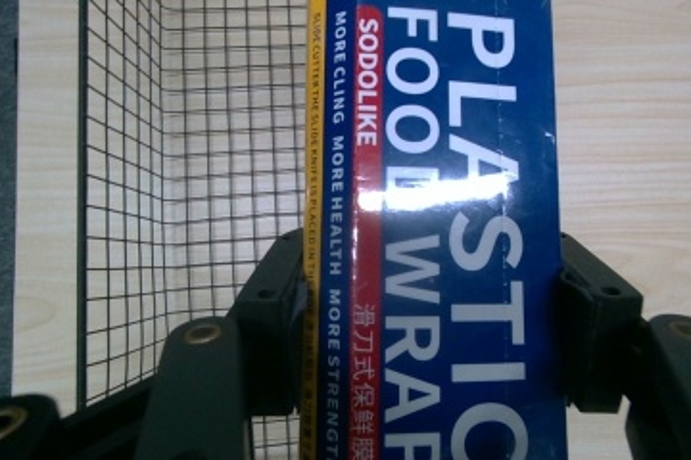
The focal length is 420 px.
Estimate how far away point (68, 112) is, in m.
0.245
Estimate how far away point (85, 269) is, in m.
0.167
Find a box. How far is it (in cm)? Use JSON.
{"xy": [432, 253], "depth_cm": 8.0}
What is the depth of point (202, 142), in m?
0.247
